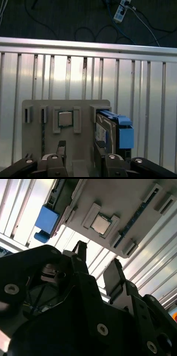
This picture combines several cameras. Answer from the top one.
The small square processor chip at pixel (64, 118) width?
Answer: It's about 3.1cm across.
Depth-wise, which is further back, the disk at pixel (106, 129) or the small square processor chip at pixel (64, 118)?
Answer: The small square processor chip, it's more distant.
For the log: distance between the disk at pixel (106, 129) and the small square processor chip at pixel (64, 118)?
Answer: Around 11.8cm, point to point.
